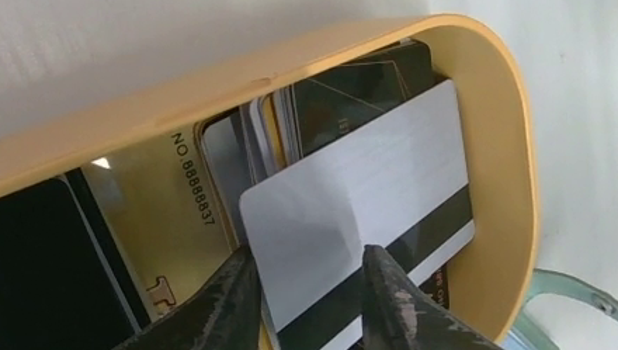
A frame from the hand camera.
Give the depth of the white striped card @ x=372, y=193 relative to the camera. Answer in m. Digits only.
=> 0.161
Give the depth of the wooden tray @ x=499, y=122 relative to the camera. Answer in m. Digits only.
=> 0.177
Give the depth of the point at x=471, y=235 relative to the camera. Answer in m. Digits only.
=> 0.196
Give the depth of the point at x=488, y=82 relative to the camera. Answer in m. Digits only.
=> 0.171
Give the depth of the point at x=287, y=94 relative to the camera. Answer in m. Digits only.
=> 0.139
